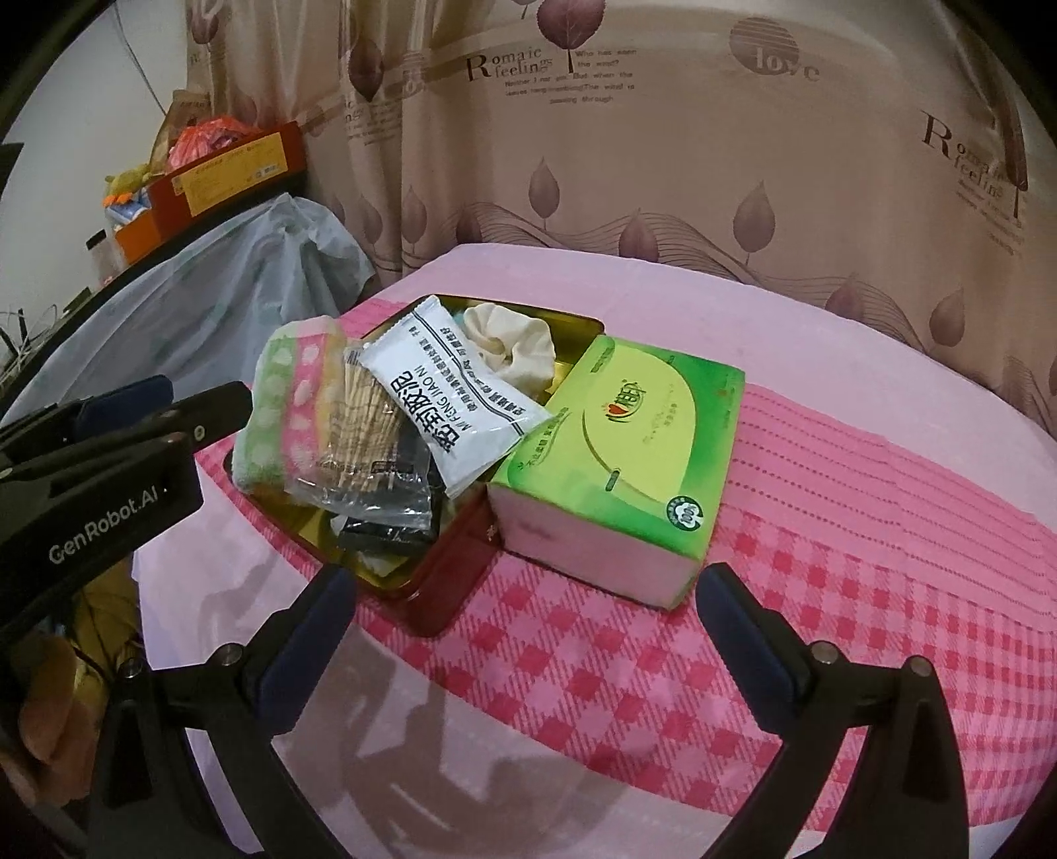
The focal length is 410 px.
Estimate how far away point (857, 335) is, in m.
0.335
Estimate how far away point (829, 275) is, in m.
0.345
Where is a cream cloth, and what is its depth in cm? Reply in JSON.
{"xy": [516, 344], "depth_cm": 23.5}
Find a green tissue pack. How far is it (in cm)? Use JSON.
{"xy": [621, 450], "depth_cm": 16.5}
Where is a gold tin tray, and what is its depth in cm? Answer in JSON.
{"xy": [423, 589], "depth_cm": 15.4}
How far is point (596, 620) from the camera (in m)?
0.175
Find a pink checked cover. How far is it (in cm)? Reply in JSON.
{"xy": [826, 595], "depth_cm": 16.3}
